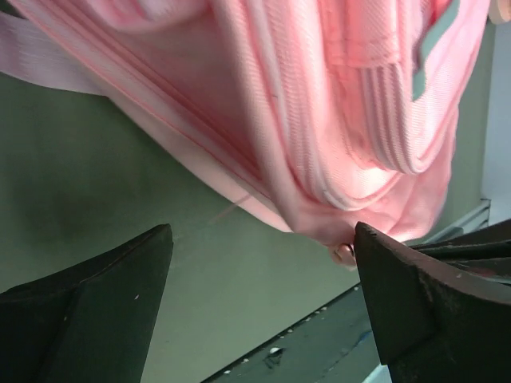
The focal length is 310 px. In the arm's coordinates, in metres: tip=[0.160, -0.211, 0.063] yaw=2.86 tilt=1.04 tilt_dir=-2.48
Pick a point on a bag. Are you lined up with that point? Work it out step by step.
Bag: pixel (311, 109)
Spot straight below the gripper: (203, 218)
Offset right in the image ≈ -0.019 m, ignoring height (the point only appears right of the landing spot because of the viewpoint)
Offset up in the image ≈ 0.050 m
Image right, in the arm's axes = (cos(yaw), sin(yaw)) = (cos(2.86), sin(2.86)) = (-0.961, 0.278)
Image up, in the arm's axes = (-sin(yaw), cos(yaw)) = (-0.278, -0.961)
Move = offset right · image right + offset up · image up = -0.019 · (-0.961, 0.278) + 0.050 · (-0.278, -0.961) = (0.004, -0.053) m
New position = tip + move = (0.160, -0.211) + (0.004, -0.053) = (0.164, -0.264) m
Distance to move = √(0.004² + (-0.053)²) = 0.053 m
Lined up (within 0.02 m)? 0.053 ≥ 0.02, so no
